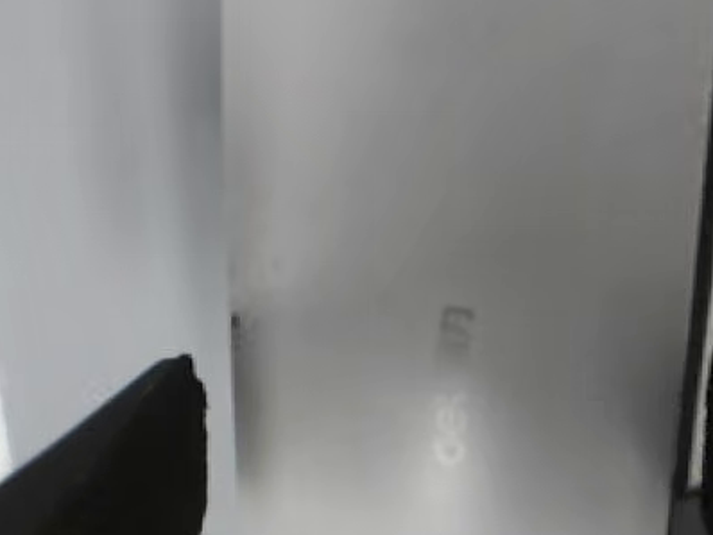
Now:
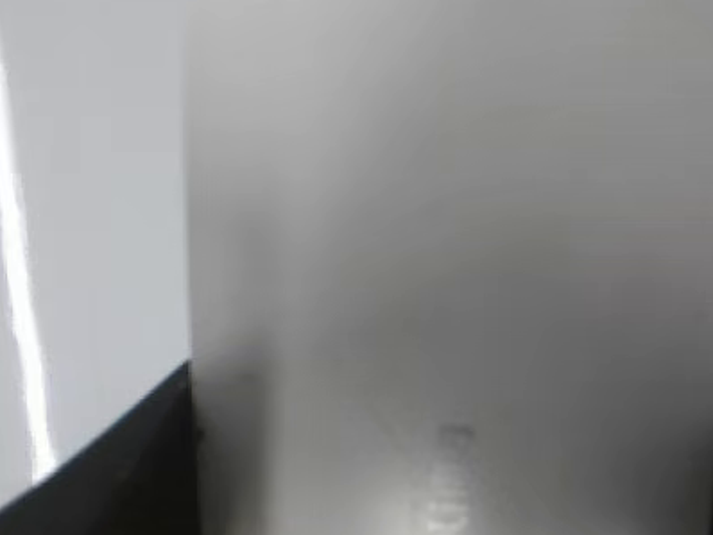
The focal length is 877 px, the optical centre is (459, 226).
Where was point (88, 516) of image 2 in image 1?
on the gripper
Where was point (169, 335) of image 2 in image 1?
out of view
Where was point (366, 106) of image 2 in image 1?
out of view
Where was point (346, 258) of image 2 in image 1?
out of view
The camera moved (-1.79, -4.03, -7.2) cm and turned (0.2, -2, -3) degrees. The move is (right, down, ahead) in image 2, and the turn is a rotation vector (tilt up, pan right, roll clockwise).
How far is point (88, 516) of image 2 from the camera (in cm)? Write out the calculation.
Same point in image 1: it moves with the camera, so can't triangulate
Depth ≈ 8.1 cm
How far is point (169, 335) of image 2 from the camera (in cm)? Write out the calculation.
Same point in image 1: out of view, so can't triangulate
Depth ≈ 22.7 cm
